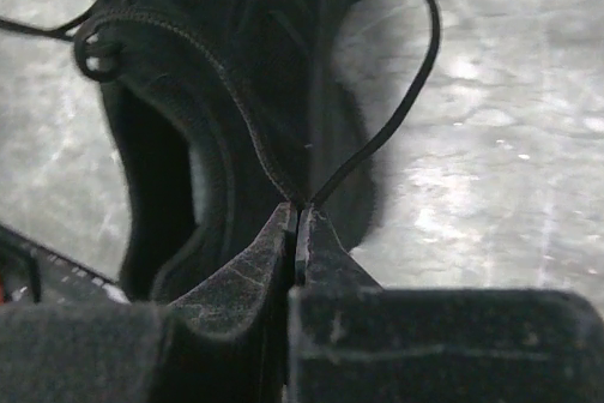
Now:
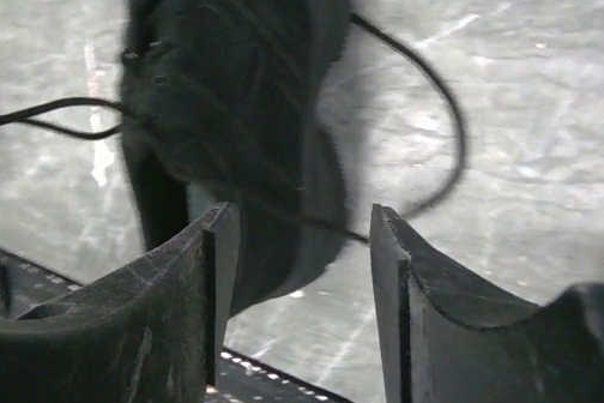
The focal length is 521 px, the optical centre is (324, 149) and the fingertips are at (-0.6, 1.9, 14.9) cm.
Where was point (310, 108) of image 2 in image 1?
[324, 53]
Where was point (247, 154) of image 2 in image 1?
[236, 96]
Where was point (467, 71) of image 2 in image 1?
[516, 0]
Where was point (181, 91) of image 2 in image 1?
[154, 15]
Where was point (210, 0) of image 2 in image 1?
out of view
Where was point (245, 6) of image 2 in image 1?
out of view
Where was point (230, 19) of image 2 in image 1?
out of view
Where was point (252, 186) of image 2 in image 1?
[243, 137]
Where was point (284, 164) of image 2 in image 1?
[285, 114]
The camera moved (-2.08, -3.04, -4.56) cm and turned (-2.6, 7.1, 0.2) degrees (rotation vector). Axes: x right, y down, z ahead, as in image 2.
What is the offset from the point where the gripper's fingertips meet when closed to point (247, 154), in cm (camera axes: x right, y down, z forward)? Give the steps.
Same point in image 1: (236, 96)
Lens distortion: small
Corrected for the turn = (236, 96) rotated by (2.6, -7.1, -0.2) degrees = (167, 70)
Disparity in y = 70 - 154 = -84 px
Pixels from centre = 70 - 149 = -79 px
Depth = (focal length * move down - pixels from centre * move ahead) / disparity = (521 * (-3.04) - (-79) * (-4.56)) / (-84) = (-1583.84 - 360.24) / (-84) = -1944.08 / (-84) = 23.1 cm
Right of the camera = (x - centre x) * depth / focal length = (247 - 324) * 23.1 / 521 = -3.4 cm
Down from the camera = (y - centre y) * depth / focal length = (154 - 149) * 23.1 / 521 = 0.2 cm
Offset = (right, down, depth) - fingertips = (-3.4, 0.2, 23.1) - (-0.6, 1.9, 14.9) = (-2.8, -1.7, 8.2) cm
Between the fingers? no
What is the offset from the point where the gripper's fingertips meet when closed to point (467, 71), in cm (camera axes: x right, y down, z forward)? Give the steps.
Same point in image 1: (516, 0)
Lens distortion: small
Corrected for the turn = (516, 0) rotated by (2.6, -7.1, -0.2) degrees = (447, -20)
Disparity in y = -20 - 71 = -91 px
Pixels from centre = -20 - 149 = -169 px
Depth = (focal length * move down - pixels from centre * move ahead) / disparity = (521 * (-3.04) - (-169) * (-4.56)) / (-91) = (-1583.84 - 770.64) / (-91) = -2354.48 / (-91) = 25.9 cm
Right of the camera = (x - centre x) * depth / focal length = (467 - 324) * 25.9 / 521 = 7.1 cm
Down from the camera = (y - centre y) * depth / focal length = (71 - 149) * 25.9 / 521 = -3.9 cm
Offset = (right, down, depth) - fingertips = (7.1, -3.9, 25.9) - (-0.6, 1.9, 14.9) = (7.7, -5.8, 11.0) cm
Between the fingers? no
